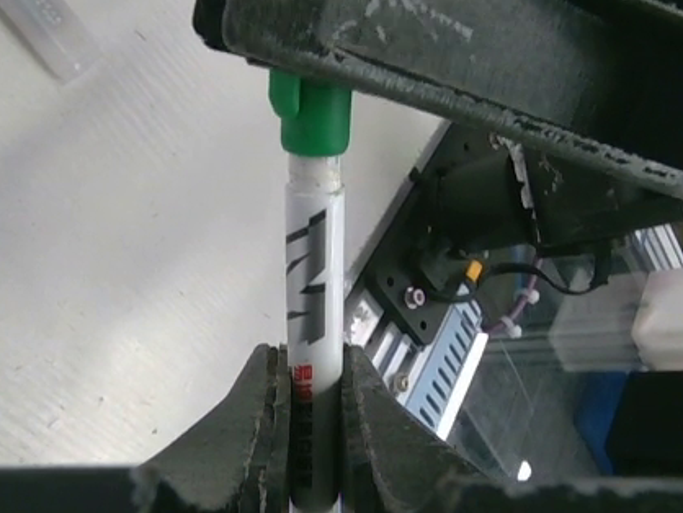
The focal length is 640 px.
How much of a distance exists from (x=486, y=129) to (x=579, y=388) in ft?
1.718

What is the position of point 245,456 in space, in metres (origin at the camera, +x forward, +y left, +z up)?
(0.081, 0.012, -0.026)

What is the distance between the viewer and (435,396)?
42.0 cm

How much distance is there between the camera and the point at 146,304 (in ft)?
0.927

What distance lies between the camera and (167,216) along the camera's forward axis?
0.974 ft

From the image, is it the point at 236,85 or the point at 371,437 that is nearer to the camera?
the point at 371,437

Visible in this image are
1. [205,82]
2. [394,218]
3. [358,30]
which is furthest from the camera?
[394,218]

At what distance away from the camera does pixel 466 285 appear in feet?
1.487

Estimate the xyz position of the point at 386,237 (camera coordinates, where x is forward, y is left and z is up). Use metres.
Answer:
(0.401, -0.028, 0.011)

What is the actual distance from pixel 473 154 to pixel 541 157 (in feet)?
0.372

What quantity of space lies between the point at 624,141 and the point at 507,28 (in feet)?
0.104

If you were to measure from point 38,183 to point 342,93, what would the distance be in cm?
19.8

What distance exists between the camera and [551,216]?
0.362 meters

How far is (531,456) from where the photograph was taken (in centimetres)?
49.5

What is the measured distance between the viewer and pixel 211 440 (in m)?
0.087

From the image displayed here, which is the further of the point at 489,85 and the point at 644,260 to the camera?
the point at 644,260

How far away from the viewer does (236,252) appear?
322 millimetres

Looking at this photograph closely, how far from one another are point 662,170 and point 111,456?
23.7 cm

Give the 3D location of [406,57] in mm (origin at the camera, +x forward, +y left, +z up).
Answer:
(91, -9, 28)

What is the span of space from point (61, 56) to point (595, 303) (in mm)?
533

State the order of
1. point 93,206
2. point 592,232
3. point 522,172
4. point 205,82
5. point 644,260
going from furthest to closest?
point 644,260 → point 522,172 → point 592,232 → point 205,82 → point 93,206

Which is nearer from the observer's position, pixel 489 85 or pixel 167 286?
pixel 489 85

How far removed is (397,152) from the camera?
42.7 centimetres
